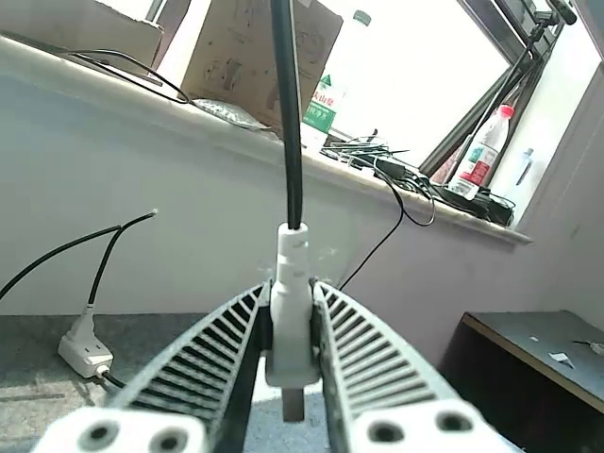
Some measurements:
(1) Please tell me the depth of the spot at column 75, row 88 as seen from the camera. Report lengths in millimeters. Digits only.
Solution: 403
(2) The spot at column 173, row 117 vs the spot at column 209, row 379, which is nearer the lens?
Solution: spot at column 209, row 379
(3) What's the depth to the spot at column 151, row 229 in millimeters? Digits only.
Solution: 526
